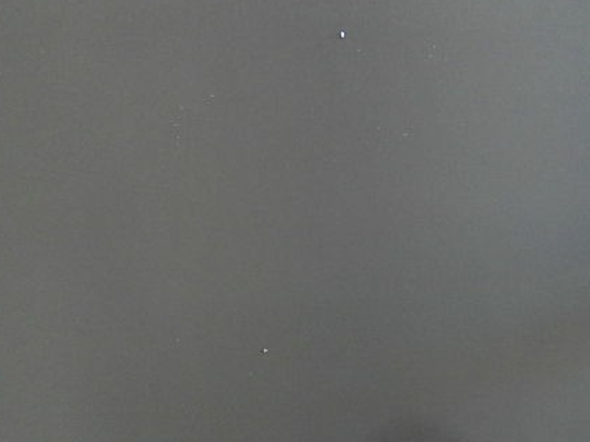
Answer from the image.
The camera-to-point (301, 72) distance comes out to 38 cm.
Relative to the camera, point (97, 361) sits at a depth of 35 cm.
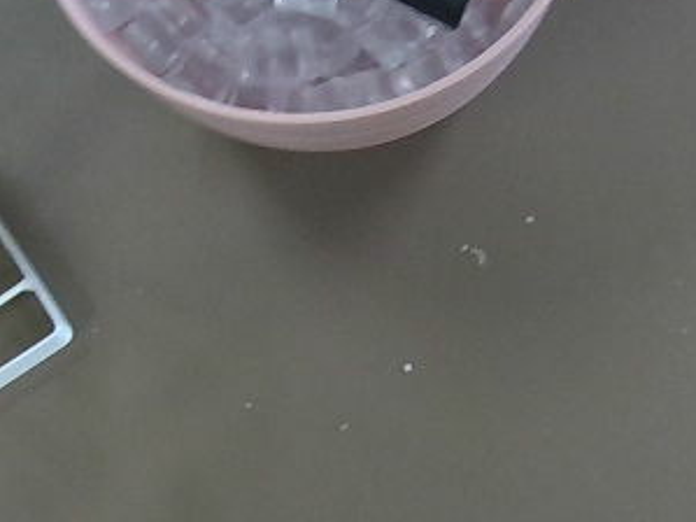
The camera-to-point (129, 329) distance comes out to 43 cm.
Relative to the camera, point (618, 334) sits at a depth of 42 cm.
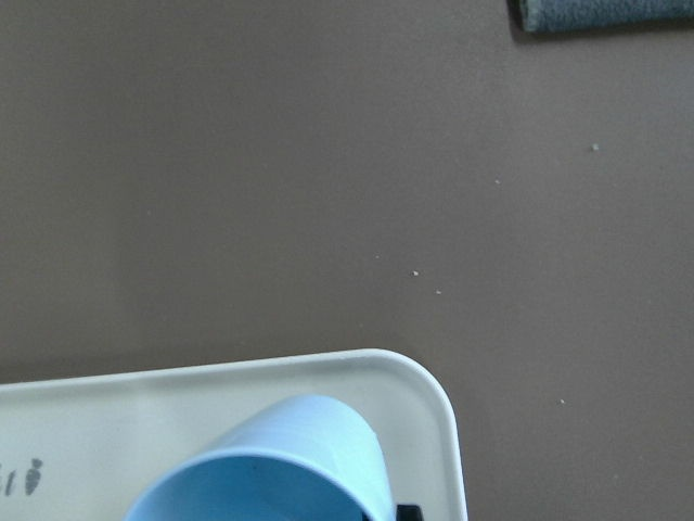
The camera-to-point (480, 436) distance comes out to 21 cm.
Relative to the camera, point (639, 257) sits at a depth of 21 cm.
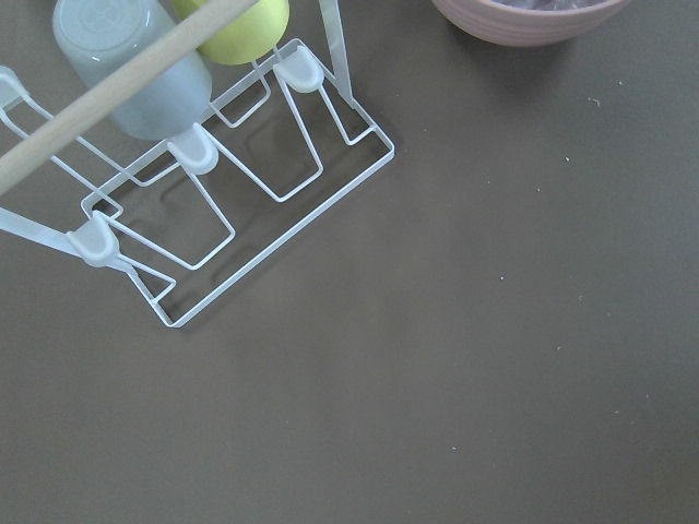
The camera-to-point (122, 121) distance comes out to 32 cm.
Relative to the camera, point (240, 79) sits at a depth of 44 cm.
